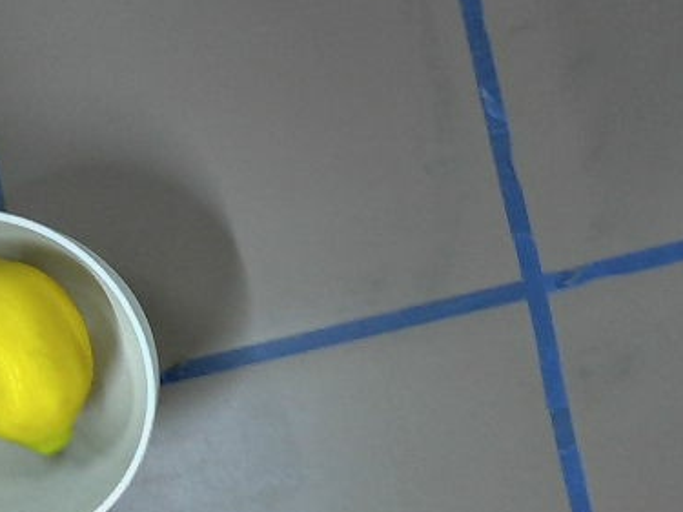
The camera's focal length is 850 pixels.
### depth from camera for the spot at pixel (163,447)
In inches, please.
16.8 in

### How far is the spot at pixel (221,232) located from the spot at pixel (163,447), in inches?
4.5 in

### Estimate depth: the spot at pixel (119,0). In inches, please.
15.9 in

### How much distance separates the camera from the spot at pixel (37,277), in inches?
15.0 in

